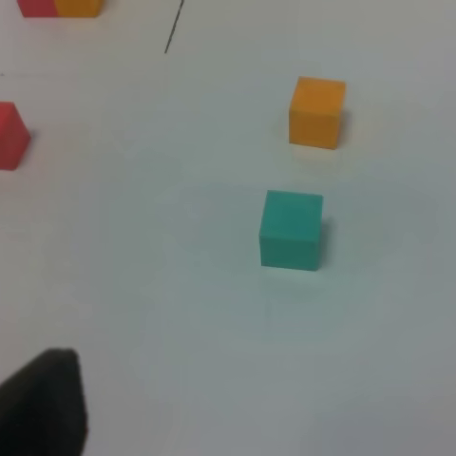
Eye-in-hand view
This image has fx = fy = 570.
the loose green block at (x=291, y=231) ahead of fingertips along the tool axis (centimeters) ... 26
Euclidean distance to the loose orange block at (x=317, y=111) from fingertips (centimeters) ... 36
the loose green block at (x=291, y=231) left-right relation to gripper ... right
